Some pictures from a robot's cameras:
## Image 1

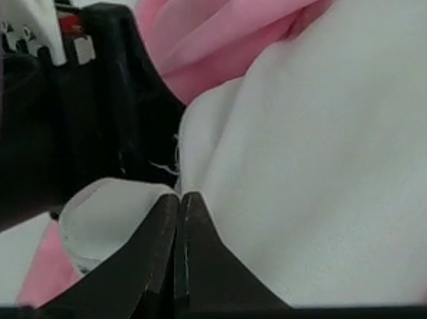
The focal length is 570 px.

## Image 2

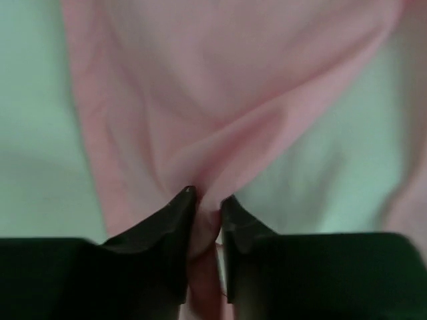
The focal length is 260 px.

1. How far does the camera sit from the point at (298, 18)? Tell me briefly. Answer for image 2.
18.2 cm from the camera.
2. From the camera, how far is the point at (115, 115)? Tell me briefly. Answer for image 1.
About 19.9 cm.
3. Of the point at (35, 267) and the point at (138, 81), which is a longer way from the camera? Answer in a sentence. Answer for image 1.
The point at (35, 267) is the farther one.
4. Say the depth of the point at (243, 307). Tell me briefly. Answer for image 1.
Depth: 7.9 cm.
